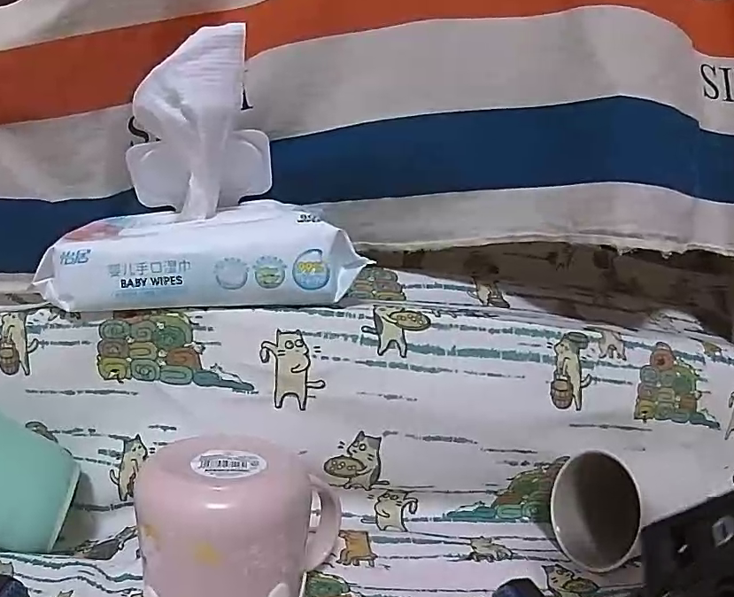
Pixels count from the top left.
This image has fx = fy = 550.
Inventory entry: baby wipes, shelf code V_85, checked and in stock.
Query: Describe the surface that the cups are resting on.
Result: White fabric printed with cartoon cats
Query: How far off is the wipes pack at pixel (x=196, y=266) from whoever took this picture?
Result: 0.328m
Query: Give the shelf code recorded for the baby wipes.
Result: V_85
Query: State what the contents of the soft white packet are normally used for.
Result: Wiping a baby's hands and mouth
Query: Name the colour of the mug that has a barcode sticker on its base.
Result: The mug is pink.
